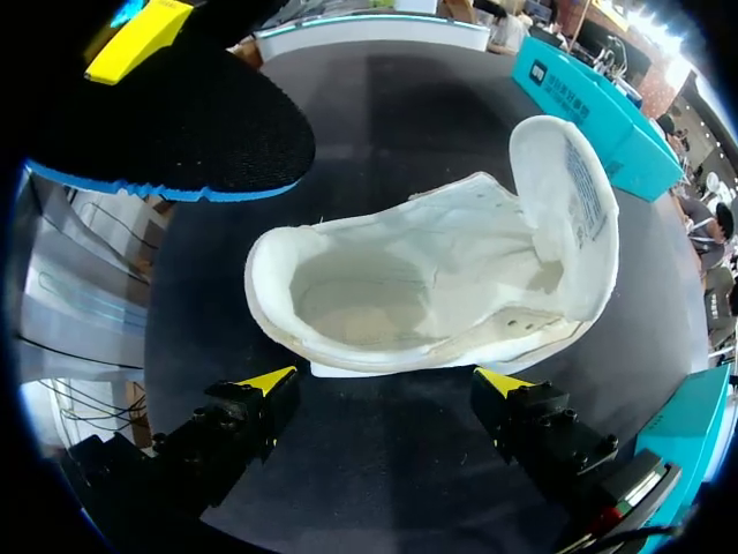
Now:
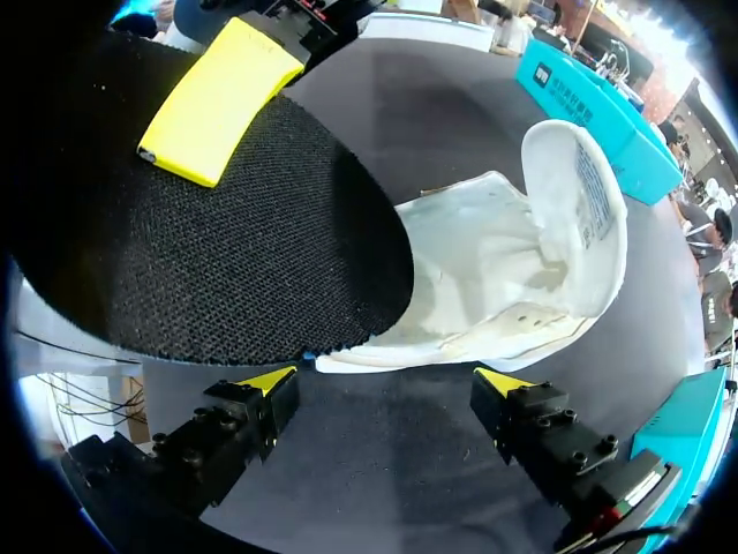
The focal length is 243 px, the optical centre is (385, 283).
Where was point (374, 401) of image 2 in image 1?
[371, 405]
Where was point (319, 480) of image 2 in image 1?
[318, 483]
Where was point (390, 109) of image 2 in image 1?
[385, 111]
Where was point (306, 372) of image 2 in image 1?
[303, 375]
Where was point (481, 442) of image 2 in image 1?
[480, 445]
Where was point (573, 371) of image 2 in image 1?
[574, 371]
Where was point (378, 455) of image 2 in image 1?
[376, 458]
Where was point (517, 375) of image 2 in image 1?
[516, 376]
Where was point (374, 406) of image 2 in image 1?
[371, 410]
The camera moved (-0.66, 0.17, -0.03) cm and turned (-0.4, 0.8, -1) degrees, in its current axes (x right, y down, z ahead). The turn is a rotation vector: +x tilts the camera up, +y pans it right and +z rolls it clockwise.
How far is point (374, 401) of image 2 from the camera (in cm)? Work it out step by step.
Match in image 1: (371, 405)
Lens distortion: too large to triangulate
Depth ≈ 17.8 cm
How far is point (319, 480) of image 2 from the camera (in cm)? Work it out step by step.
Match in image 1: (318, 483)
Lens distortion: too large to triangulate
Depth ≈ 15.2 cm
